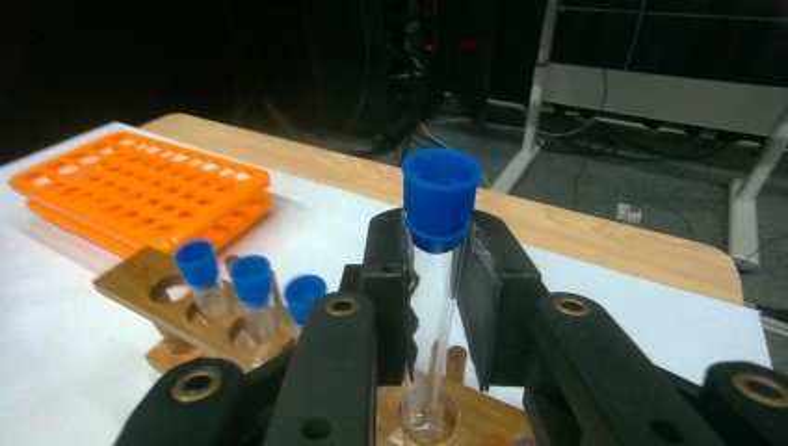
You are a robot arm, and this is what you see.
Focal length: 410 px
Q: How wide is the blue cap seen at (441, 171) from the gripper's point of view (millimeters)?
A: My estimate is 12 millimeters.
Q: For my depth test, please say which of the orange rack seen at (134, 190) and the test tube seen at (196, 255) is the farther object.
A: Farther: the orange rack
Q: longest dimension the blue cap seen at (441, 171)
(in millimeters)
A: It's 19 millimeters long.
